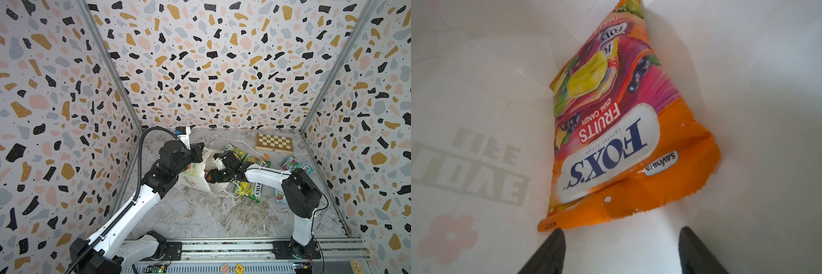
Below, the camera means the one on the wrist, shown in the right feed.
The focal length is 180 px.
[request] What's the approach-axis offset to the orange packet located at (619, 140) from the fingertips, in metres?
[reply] About 0.045 m along the axis.
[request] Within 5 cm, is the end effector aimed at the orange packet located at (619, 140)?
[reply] yes
